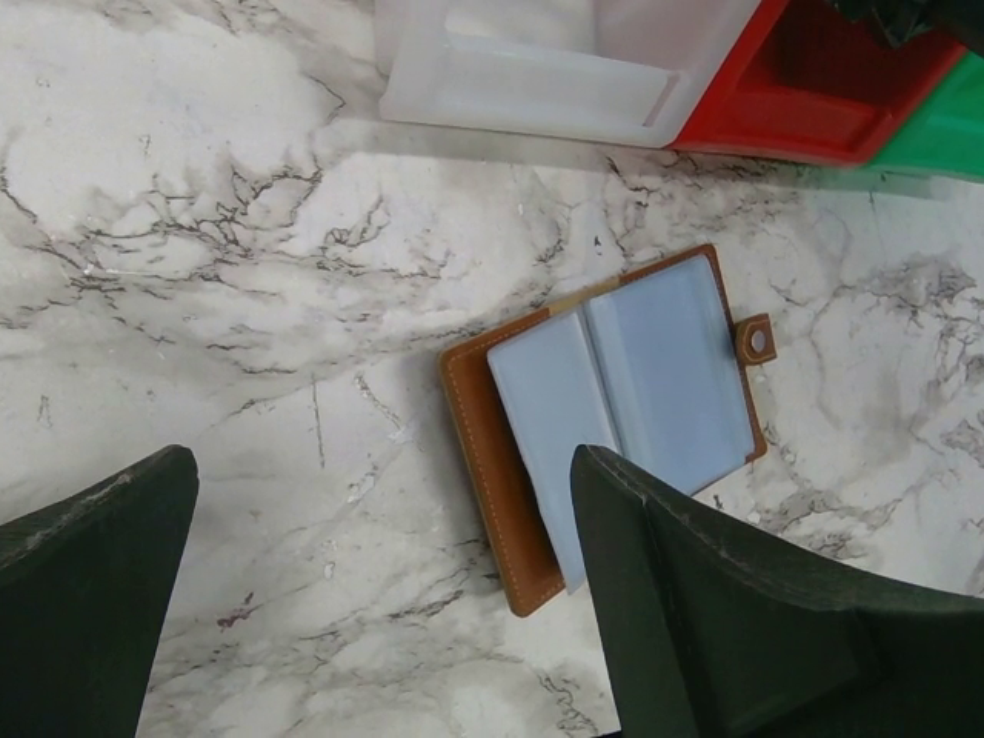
Operator: How far forward until the jaws are level with the white bin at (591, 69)?
A. 615 mm
B. 375 mm
C. 140 mm
D. 229 mm
Robot: C
Operator: How far in the gripper's pointing direction does the brown card holder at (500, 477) lie beyond the fingertips?
A. 10 mm
B. 21 mm
C. 45 mm
D. 5 mm
Robot: C
Operator: What lateral offset separates the brown card holder from the gripper's fingertips?
A. right 37 mm
B. left 37 mm
Robot: A
Operator: side-to-side offset of the white bin from fingertips
A. right 66 mm
B. left 66 mm
Robot: A
